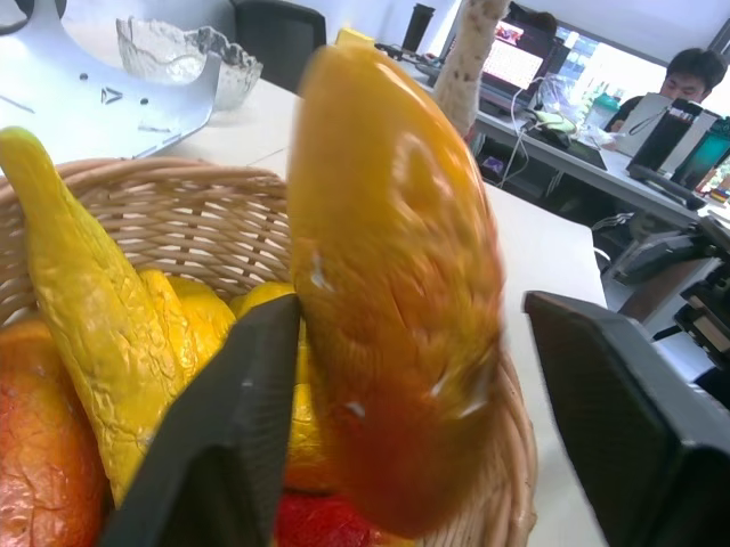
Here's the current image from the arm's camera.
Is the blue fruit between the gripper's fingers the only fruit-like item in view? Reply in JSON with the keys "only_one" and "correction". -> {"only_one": false, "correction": "The item between the fingers is orange-yellow, not blue, and there are other fruit-like items around it."}
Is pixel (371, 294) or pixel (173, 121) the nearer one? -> Pixel (371, 294).
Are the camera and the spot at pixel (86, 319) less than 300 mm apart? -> Yep.
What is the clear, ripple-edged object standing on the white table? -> It is a clear bowl that looks like glass.
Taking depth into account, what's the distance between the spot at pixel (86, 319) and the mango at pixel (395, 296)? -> About 122 mm.
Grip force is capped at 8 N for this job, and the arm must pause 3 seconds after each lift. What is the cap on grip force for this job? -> The grip force is capped at 8 N.
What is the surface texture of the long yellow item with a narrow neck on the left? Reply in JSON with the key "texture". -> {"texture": "wrinkled and bumpy"}
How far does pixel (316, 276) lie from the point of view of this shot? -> About 87 mm.
